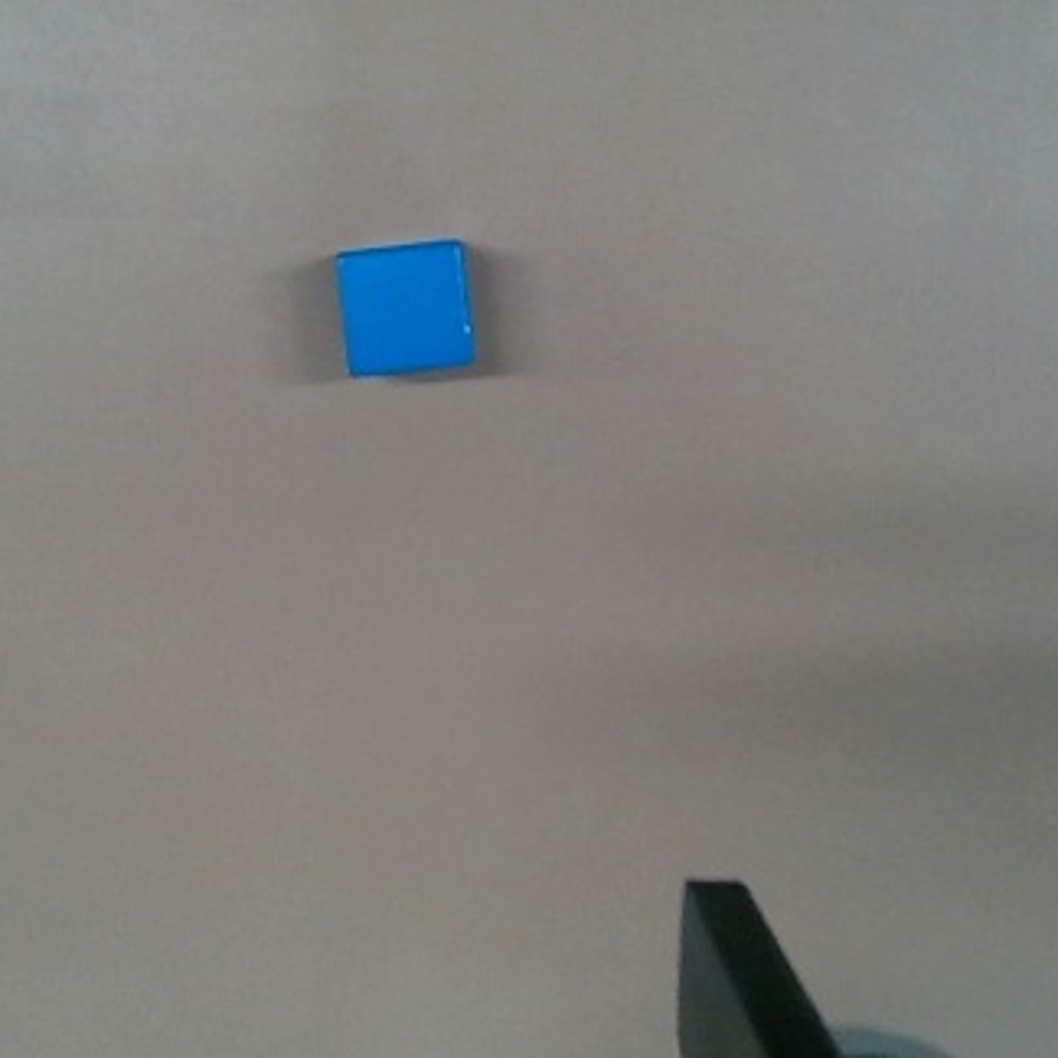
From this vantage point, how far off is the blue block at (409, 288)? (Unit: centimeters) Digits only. 49.9
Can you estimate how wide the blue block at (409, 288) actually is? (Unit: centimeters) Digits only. 4.9
